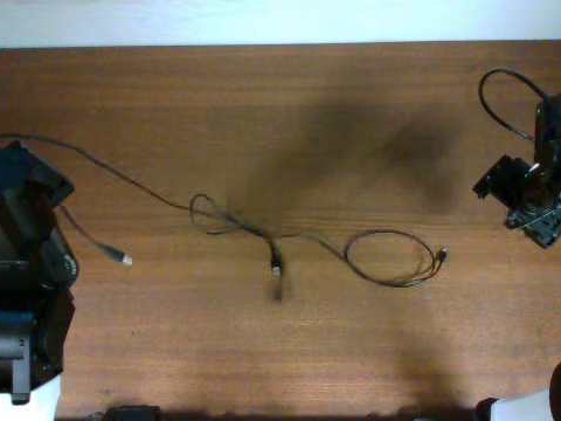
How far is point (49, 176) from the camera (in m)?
0.508
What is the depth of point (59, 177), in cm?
51.5
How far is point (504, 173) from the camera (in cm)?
73.5
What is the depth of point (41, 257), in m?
0.423
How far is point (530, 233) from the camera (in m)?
0.732
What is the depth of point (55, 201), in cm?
52.8
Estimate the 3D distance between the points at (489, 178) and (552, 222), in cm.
10.1
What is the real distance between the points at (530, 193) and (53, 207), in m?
0.556
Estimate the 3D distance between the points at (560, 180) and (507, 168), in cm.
16.9
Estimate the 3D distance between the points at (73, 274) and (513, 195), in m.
0.560
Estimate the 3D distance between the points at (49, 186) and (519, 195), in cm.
56.6
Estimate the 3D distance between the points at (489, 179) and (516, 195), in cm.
5.5
